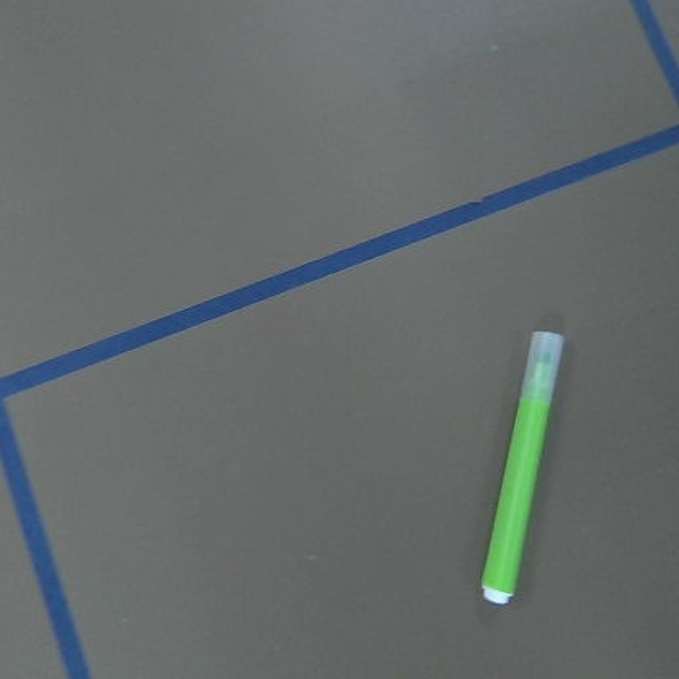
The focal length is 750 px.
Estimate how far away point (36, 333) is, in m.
0.38
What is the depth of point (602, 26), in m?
0.43
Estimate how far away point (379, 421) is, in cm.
38.6
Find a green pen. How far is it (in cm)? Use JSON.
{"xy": [545, 351], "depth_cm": 38.4}
